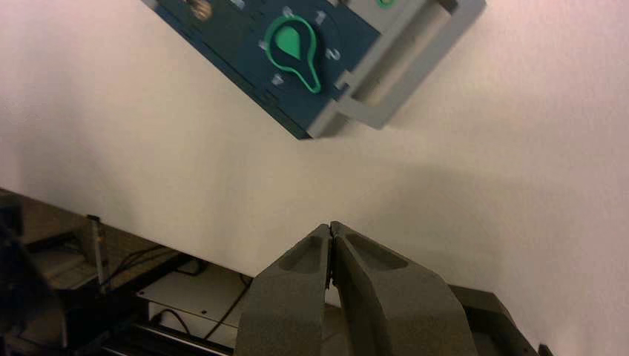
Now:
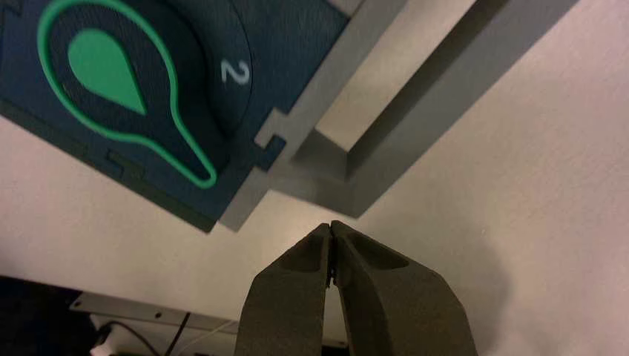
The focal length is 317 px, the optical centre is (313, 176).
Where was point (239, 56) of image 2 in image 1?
[335, 47]
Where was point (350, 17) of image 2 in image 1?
[381, 33]
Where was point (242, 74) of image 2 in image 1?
[335, 55]
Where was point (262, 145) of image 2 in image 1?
[338, 87]
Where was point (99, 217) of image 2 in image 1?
[209, 181]
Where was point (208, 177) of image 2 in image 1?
[315, 86]
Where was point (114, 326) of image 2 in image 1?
[166, 313]
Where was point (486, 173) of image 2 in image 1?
[467, 155]
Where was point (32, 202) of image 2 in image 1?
[170, 168]
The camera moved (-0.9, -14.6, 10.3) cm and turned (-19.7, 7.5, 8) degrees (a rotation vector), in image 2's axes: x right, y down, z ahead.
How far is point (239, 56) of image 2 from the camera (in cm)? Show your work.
In image 1: (335, 47)
Lens distortion: small
Without the rotation = (335, 47) rotated by (19.7, -7.5, -8) degrees = (262, -108)
Parallax in y = -108 - 56 = -164 px
Pixels from centre = -108 - 176 = -284 px
Depth = (focal length * move down - pixels from centre * move ahead) / parallax = (317 * (-14.6) - (-284) * 10.3) / (-164) = (-4628.2 - (-2925.2)) / (-164) = -1703 / (-164) = 10.4 cm
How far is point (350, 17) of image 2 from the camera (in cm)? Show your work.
In image 1: (381, 33)
Lens distortion: small
Without the rotation = (381, 33) rotated by (19.7, -7.5, -8) degrees = (316, -133)
Parallax in y = -133 - 17 = -150 px
Pixels from centre = -133 - 176 = -309 px
Depth = (focal length * move down - pixels from centre * move ahead) / parallax = (317 * (-14.6) - (-309) * 10.3) / (-150) = (-4628.2 - (-3182.7)) / (-150) = -1445.5 / (-150) = 9.6 cm
